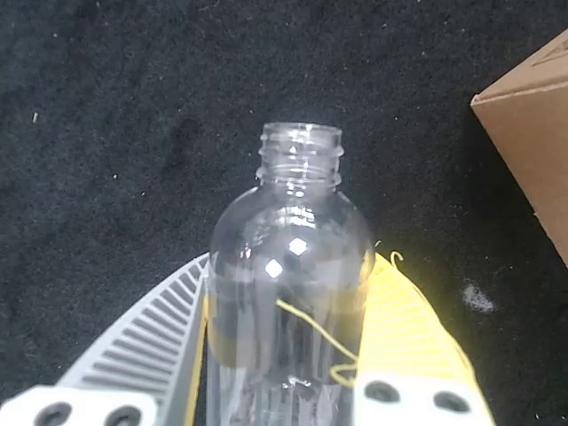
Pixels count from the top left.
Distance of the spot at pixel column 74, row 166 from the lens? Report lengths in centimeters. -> about 14.5 centimeters
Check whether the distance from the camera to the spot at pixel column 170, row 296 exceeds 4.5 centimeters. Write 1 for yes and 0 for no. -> 1
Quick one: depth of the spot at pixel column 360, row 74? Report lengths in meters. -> about 0.145 meters
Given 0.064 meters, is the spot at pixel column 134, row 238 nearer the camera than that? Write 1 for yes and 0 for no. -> 0
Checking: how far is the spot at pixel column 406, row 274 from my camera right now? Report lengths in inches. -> about 6.1 inches
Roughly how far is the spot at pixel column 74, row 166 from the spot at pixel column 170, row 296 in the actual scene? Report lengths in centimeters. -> about 7.1 centimeters
